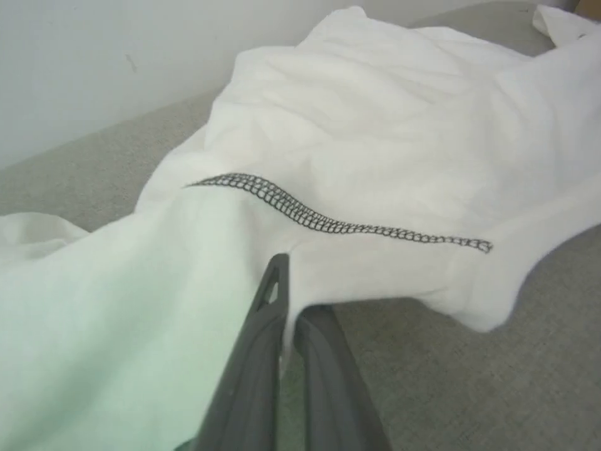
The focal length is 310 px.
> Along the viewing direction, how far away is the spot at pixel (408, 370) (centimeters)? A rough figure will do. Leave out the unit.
12
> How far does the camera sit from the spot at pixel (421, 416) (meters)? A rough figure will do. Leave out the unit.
0.11
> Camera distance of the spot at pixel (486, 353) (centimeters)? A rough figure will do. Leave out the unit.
12
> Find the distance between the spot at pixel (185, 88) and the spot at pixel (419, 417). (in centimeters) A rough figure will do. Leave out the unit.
42
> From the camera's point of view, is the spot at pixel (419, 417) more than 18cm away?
no
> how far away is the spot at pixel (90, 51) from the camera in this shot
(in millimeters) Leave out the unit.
312
